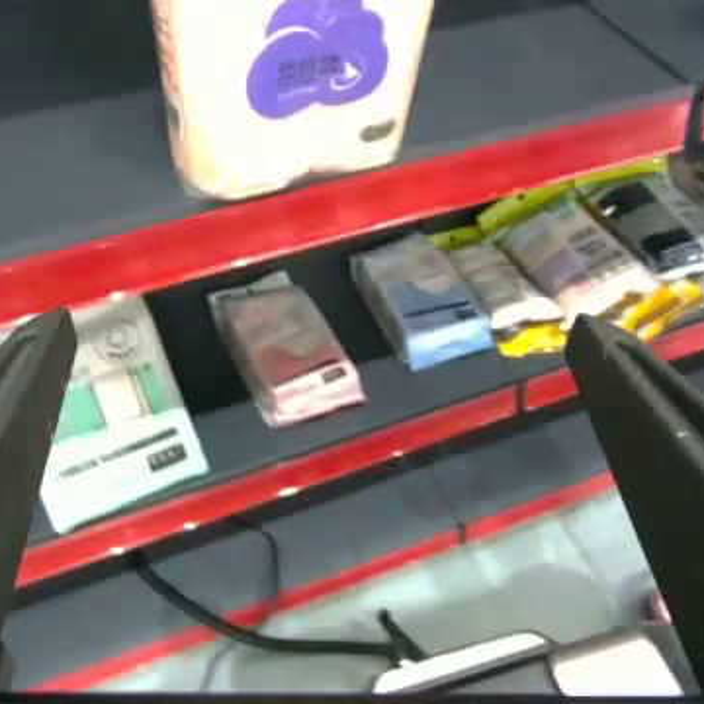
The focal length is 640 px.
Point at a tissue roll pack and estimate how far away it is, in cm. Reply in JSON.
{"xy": [288, 71], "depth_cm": 34.0}
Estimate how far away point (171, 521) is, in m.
0.726
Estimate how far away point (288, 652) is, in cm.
103.2
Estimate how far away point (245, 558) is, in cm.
105.5
